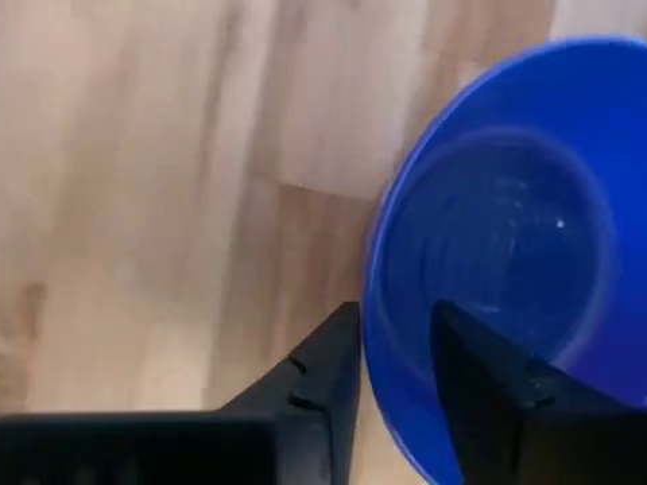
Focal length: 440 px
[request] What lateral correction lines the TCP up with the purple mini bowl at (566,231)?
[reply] From here, 2.2 in right.
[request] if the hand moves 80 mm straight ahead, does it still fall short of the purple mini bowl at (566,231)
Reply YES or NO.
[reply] NO
